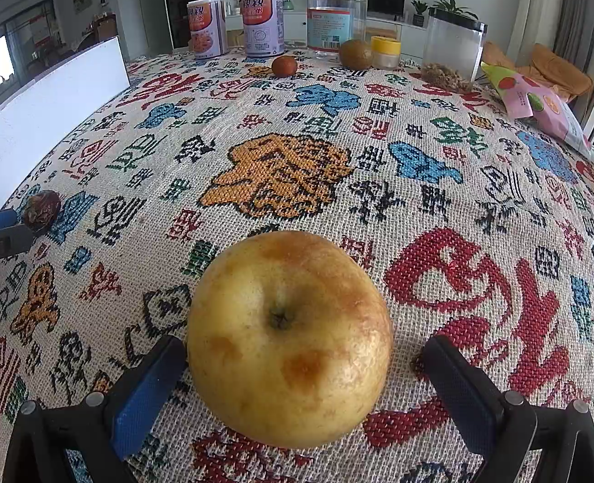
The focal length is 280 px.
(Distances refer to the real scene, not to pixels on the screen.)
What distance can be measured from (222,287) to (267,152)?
13.7 cm

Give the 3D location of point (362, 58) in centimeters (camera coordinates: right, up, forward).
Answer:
(8.4, 24.1, 30.6)

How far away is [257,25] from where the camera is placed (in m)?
0.331

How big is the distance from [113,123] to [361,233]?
31.3cm

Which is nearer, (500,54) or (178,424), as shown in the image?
(178,424)

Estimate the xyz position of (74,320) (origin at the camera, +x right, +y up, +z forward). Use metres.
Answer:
(-0.121, -0.041, 0.113)

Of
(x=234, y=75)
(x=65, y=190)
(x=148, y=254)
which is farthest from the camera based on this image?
(x=234, y=75)

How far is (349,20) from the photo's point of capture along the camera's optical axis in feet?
0.993

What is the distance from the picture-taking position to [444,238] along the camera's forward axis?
0.467ft

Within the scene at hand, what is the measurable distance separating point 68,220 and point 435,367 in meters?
0.248

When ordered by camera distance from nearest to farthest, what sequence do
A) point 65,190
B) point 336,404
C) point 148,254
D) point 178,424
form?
point 336,404 → point 178,424 → point 148,254 → point 65,190

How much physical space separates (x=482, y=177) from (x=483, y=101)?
0.710 feet

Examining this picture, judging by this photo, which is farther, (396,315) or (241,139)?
(241,139)

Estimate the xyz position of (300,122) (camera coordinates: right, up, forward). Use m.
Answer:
(0.003, 0.099, 0.220)

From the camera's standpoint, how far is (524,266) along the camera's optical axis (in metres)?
0.128

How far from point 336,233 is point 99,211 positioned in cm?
16.4

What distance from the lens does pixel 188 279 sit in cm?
13.0

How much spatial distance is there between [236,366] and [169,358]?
0.128 ft

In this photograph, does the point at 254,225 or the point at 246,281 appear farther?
the point at 254,225

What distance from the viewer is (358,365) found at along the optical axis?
6.7 cm

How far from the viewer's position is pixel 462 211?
0.489 feet

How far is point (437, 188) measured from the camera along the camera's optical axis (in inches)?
6.14

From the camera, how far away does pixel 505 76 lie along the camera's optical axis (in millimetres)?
265
